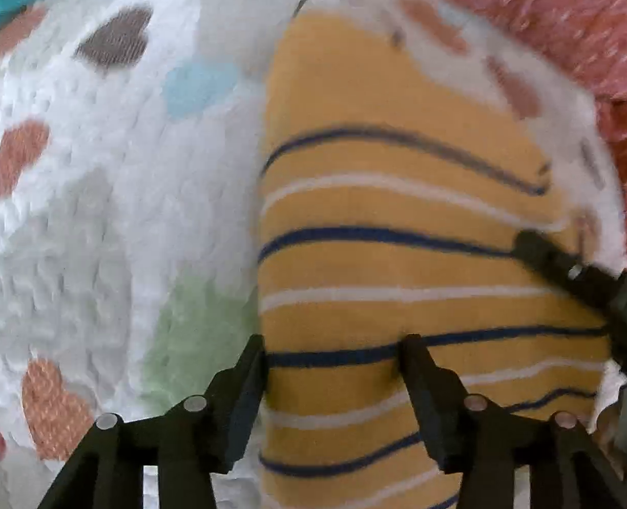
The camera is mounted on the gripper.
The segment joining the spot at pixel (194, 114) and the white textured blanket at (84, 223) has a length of 8.8 cm.
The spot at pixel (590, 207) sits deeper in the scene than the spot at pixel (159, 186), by 12.4 cm.
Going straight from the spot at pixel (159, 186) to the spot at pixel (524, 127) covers 33.2 cm.
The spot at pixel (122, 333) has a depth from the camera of 13.1 cm.
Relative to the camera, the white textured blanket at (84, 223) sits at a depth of 13.8 cm.
